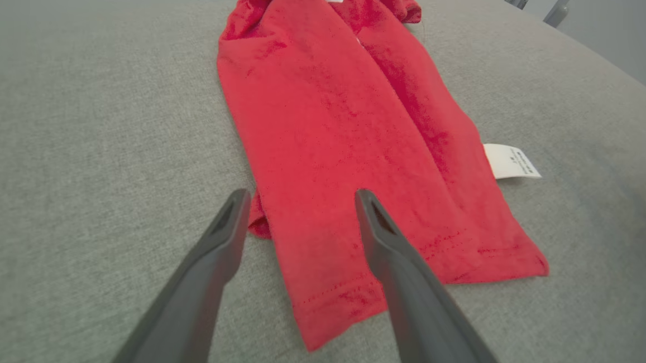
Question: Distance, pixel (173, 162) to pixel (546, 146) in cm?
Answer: Taking depth into account, pixel (173, 162) and pixel (546, 146) are 26.9 cm apart.

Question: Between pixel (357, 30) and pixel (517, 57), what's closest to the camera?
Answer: In the depth comparison of pixel (357, 30) and pixel (517, 57), the closer one is pixel (357, 30).

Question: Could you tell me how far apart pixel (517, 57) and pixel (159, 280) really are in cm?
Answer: In the real scene, pixel (517, 57) and pixel (159, 280) are separated by 38.1 cm, point to point.

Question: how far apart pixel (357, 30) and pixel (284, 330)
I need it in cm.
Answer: A straight line from pixel (357, 30) to pixel (284, 330) would be 20.5 cm long.

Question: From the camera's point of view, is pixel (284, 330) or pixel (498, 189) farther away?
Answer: Comparing how far pixel (498, 189) and pixel (284, 330) are from the camera, the farther is pixel (498, 189).

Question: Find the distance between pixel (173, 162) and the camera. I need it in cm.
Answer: Pixel (173, 162) is at a depth of 14.7 cm.

